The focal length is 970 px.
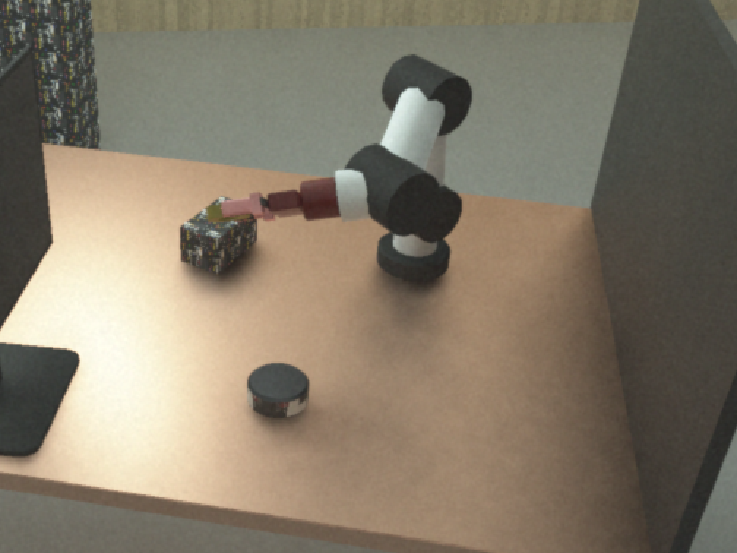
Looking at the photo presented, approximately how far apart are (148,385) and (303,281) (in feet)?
1.163

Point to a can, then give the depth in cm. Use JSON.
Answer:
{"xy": [278, 389], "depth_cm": 130.5}

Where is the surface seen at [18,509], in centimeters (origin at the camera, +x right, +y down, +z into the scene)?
(-73.4, 48.9, 199.3)

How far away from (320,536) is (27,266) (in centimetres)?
55.9

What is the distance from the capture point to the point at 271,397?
1291 millimetres

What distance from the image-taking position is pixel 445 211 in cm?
158.0

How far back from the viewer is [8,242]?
4.116ft

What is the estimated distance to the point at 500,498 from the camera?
4.015 feet

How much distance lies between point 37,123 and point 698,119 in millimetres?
870

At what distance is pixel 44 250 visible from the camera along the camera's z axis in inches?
55.58

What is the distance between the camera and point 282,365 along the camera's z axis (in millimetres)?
1351

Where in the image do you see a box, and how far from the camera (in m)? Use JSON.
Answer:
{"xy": [215, 240], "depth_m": 1.559}

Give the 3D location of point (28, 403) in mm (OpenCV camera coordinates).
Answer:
(-454, 169, 1273)

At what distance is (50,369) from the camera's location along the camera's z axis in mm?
1335

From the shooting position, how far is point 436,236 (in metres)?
1.596

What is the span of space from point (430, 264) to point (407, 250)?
0.045 meters
